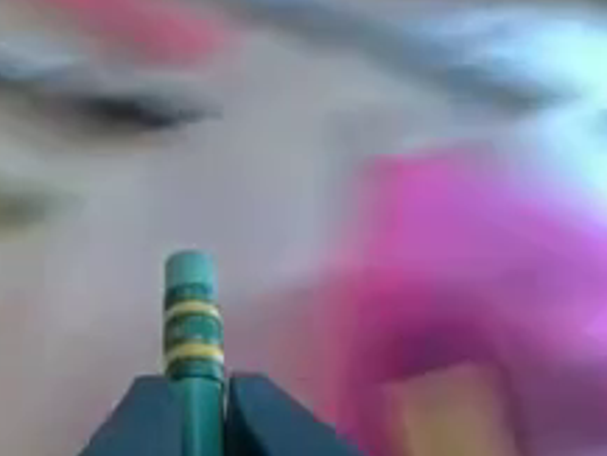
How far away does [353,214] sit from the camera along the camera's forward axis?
0.326 metres

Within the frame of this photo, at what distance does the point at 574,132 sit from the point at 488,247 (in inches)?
5.88

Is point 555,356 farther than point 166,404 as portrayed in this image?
Yes

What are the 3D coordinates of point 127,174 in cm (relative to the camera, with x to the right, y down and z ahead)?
(-5.8, -1.8, 29.4)

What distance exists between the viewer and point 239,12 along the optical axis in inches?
15.96

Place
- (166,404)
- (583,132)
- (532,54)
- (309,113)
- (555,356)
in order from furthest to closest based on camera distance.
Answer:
1. (532,54)
2. (583,132)
3. (309,113)
4. (555,356)
5. (166,404)

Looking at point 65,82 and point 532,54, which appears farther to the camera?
point 532,54

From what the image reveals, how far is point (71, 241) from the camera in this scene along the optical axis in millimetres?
261

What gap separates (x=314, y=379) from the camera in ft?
0.850

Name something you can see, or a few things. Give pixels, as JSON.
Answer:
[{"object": "green pencil", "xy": [188, 323]}]

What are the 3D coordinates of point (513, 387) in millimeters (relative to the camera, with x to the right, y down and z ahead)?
(57, 45, 271)

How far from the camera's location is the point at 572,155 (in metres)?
0.414

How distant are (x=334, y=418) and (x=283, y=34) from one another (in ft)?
0.674

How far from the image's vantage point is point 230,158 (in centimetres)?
32.2

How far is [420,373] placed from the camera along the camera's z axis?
263mm

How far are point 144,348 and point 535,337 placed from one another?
11.9 cm

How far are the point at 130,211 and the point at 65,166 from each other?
1.04 inches

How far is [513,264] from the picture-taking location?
0.300 meters
